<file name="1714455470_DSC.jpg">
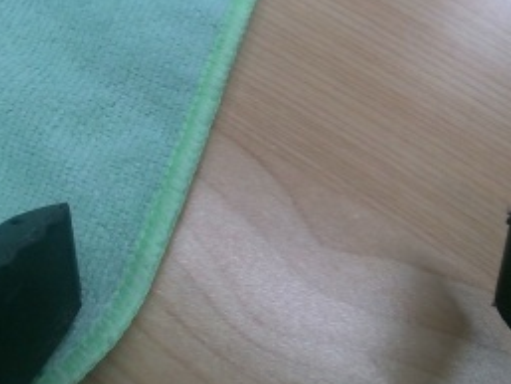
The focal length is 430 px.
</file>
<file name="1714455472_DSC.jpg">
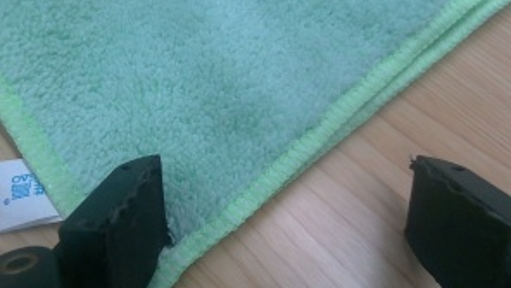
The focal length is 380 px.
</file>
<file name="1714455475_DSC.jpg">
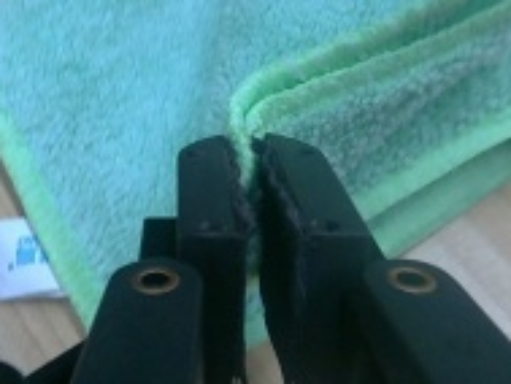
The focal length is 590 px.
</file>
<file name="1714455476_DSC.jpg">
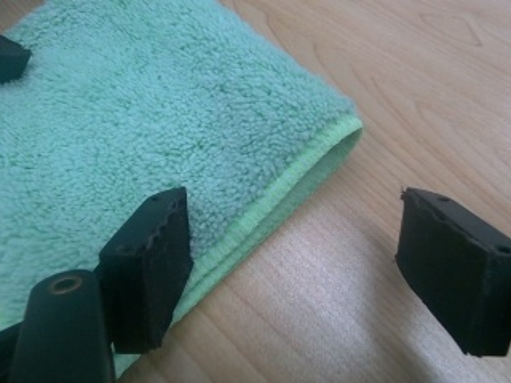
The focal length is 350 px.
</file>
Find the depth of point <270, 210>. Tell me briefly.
Depth: 8.9 cm.
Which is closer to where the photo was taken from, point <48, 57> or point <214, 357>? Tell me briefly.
Pretty sure it's point <214, 357>.
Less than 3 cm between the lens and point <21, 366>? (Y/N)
N
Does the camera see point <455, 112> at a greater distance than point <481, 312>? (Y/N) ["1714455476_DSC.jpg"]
Y
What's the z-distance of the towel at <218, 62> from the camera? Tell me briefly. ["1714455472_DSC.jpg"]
About 11.5 cm from the camera.
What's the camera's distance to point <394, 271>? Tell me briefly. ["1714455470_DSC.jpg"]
I'd say 10.8 cm.
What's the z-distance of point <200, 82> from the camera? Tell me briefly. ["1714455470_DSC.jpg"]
Approximately 12.4 cm.
